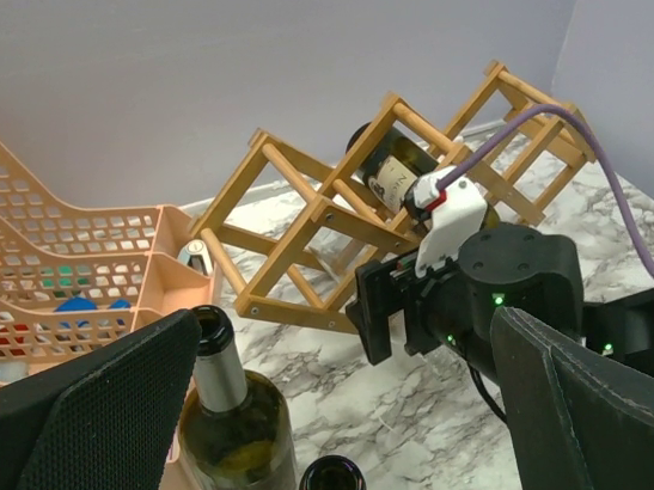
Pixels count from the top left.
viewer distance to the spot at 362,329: 45.8 cm
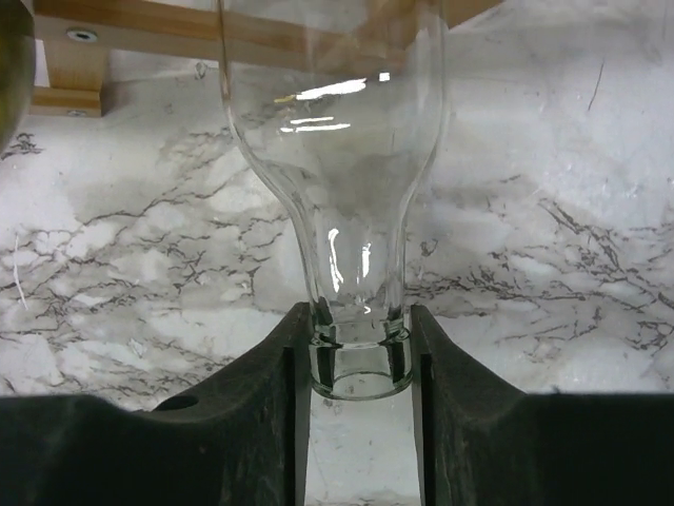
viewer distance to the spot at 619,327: 17.8 cm
